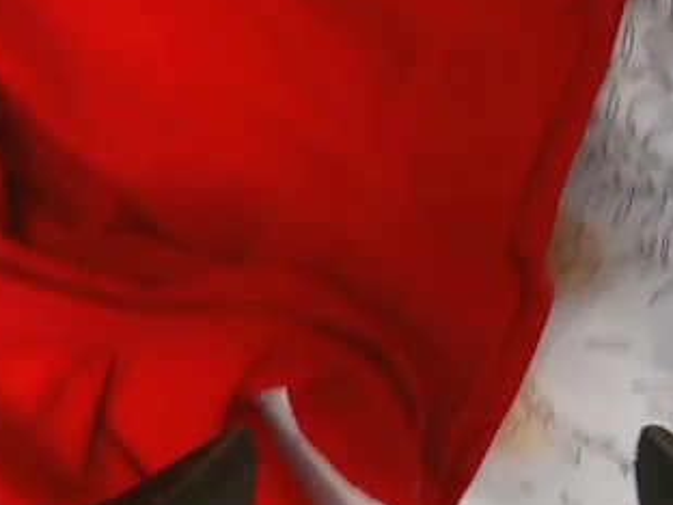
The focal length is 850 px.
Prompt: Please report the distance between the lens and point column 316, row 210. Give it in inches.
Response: 6.6

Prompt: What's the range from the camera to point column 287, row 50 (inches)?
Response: 6.1

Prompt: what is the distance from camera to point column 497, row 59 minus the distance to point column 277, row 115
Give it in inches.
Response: -0.9

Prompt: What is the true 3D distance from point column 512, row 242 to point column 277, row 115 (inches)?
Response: 1.9

